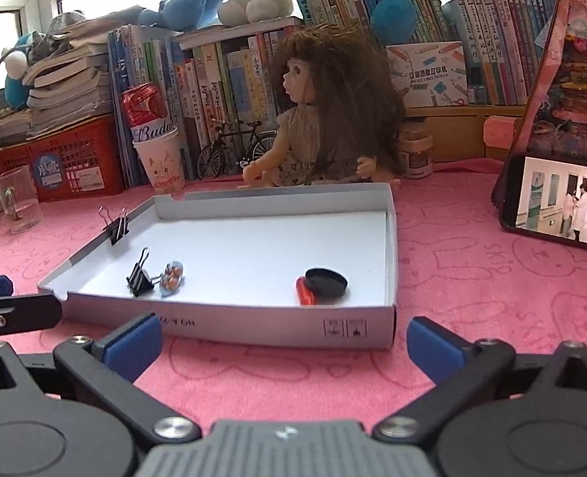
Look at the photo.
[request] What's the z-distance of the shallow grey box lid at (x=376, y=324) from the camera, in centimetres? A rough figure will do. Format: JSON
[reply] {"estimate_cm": 23}
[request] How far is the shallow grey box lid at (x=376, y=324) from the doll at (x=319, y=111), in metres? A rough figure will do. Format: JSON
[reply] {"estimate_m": 0.33}
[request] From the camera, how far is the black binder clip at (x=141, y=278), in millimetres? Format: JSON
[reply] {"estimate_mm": 325}
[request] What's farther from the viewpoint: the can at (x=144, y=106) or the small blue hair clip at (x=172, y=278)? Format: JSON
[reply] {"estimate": "can"}
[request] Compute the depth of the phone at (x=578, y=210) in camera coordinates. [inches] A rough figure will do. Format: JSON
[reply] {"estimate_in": 12}
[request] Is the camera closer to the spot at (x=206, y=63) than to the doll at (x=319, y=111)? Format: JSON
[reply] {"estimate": false}
